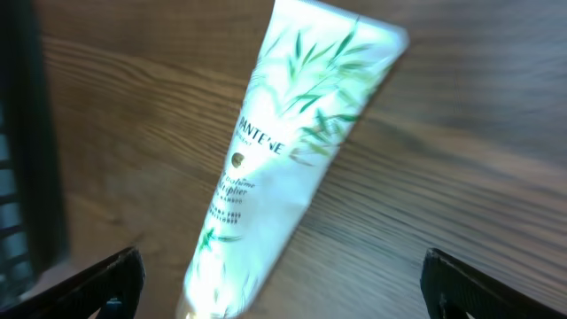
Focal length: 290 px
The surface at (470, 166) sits 13 centimetres from the camera.
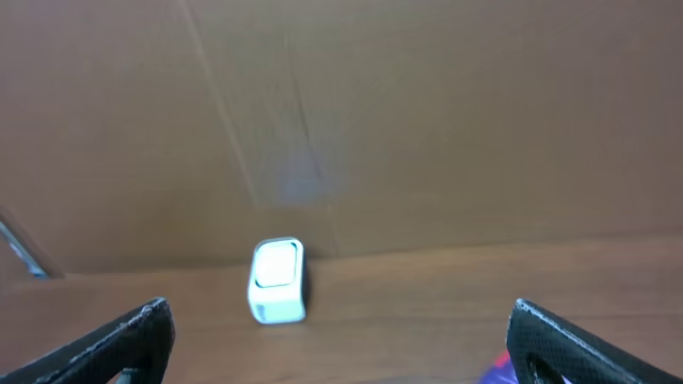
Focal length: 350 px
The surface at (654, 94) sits 49 centimetres from the camera.
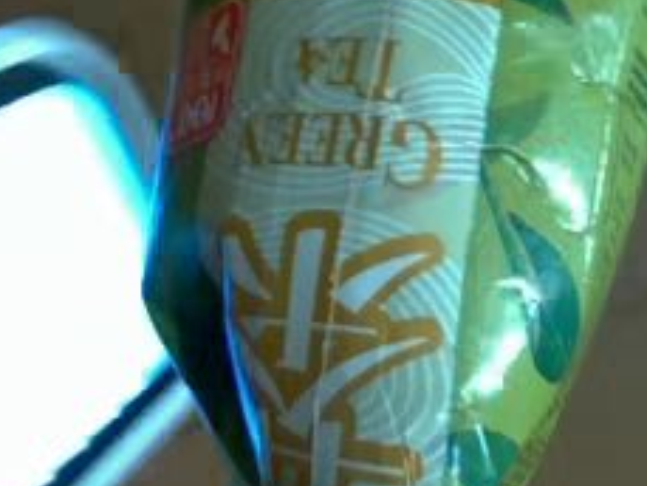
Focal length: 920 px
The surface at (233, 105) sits 8 centimetres from the camera.
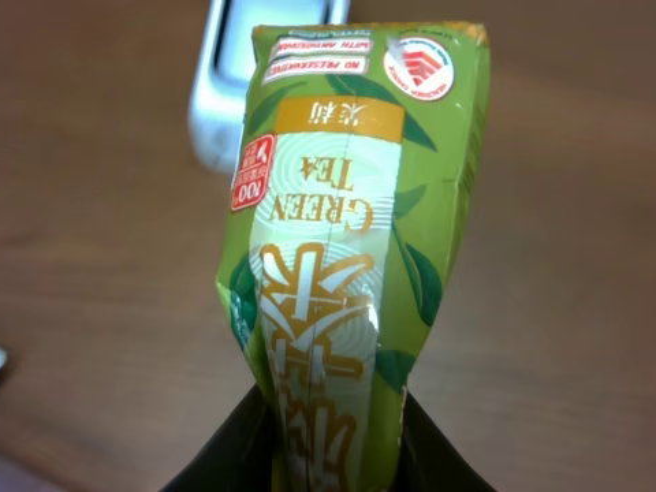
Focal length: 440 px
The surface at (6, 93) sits 36 centimetres from the camera.
